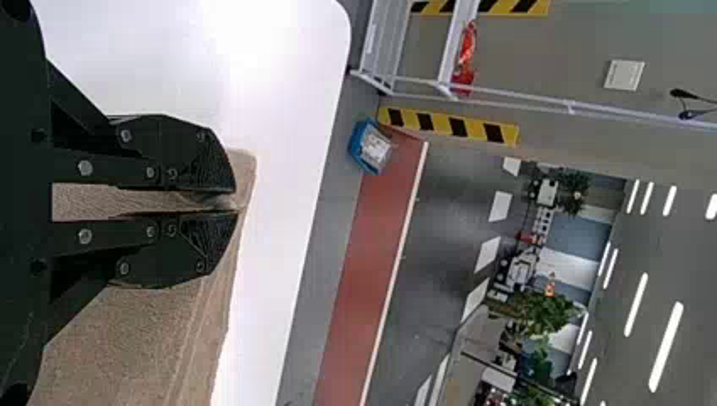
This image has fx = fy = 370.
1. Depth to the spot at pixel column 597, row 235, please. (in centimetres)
approximately 1272.4 cm
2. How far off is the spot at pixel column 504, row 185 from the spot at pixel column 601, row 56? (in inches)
approximately 212.5 in
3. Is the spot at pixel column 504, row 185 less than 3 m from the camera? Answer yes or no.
no
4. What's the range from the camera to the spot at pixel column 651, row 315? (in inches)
approximately 229.9 in
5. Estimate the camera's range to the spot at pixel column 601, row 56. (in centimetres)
approximately 161.3 cm
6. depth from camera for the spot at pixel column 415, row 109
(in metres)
approximately 2.047 m
